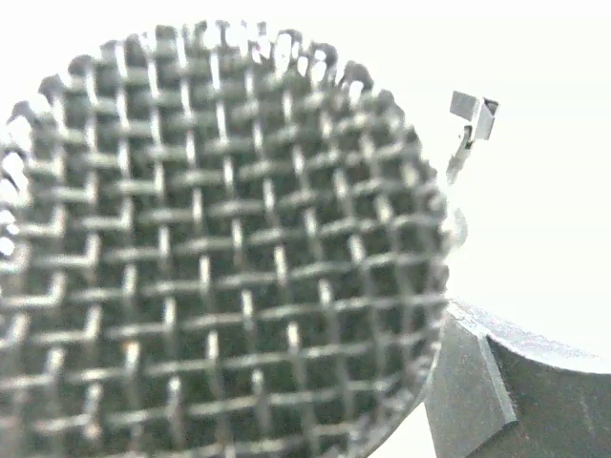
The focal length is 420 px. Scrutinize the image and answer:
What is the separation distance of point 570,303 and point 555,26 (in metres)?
0.347

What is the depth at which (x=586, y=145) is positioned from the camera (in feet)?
1.891

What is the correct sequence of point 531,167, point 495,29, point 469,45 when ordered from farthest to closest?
point 531,167, point 469,45, point 495,29

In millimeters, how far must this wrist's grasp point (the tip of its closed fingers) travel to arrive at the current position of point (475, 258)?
470

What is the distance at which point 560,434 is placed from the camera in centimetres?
6.2

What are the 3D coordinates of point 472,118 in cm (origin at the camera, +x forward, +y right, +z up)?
(39.5, 16.0, 10.5)

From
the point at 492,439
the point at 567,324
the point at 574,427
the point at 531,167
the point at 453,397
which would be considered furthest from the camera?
the point at 531,167

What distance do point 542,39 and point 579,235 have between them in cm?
26.8

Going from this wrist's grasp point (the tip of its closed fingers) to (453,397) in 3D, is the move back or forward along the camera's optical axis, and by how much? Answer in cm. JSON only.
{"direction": "back", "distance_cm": 4.7}

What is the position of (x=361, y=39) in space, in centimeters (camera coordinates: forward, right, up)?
(72.1, 9.8, 33.1)

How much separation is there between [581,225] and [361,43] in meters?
0.458

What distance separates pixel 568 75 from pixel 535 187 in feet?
0.531

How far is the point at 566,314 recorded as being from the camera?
513 millimetres

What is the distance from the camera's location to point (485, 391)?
0.084 meters

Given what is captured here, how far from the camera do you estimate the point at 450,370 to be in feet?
0.349

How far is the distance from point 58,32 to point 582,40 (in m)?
0.669

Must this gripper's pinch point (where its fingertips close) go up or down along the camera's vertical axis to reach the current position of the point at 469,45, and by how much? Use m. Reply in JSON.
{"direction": "up", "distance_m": 0.284}

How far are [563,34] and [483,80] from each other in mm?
126

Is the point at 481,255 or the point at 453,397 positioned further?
the point at 481,255

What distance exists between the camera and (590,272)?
0.543m

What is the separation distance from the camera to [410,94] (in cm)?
72.9

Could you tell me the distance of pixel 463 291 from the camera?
0.532m

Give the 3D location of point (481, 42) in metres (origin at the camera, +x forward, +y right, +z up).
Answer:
(0.581, 0.249, 0.264)

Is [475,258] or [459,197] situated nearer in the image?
[475,258]

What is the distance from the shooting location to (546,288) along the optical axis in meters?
0.531

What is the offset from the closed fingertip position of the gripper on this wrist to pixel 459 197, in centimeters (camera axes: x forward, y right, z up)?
(46.3, 23.1, 6.4)

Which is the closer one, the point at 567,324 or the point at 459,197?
the point at 567,324
